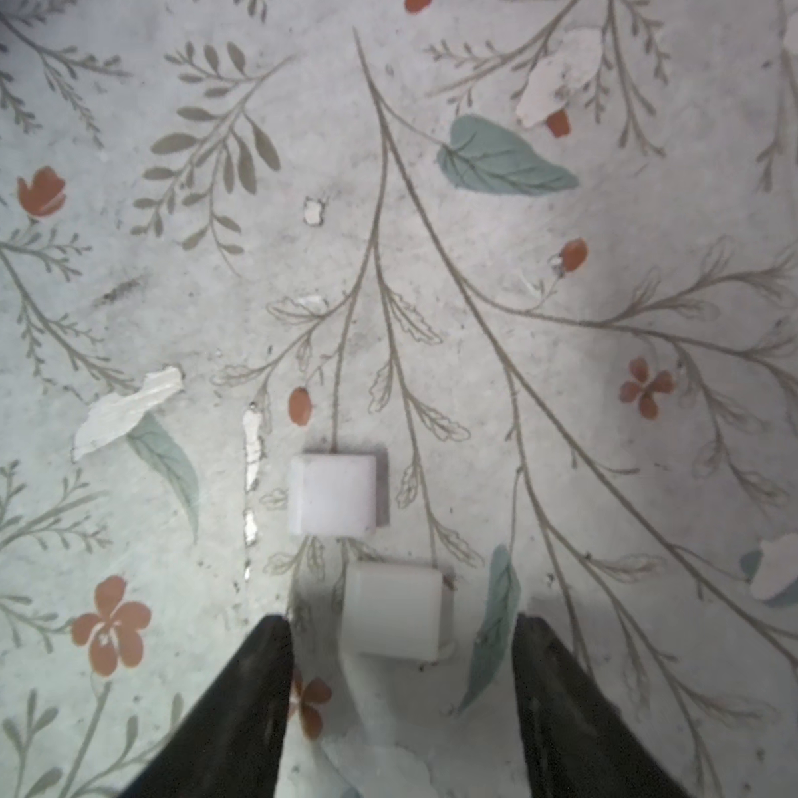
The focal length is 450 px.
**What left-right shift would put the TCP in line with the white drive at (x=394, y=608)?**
Left by 0.002 m.

